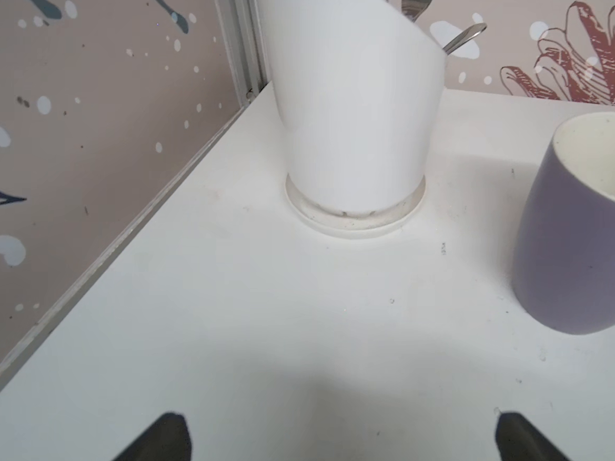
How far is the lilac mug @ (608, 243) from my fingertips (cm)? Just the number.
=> 13.8
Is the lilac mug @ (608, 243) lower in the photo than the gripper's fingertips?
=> no
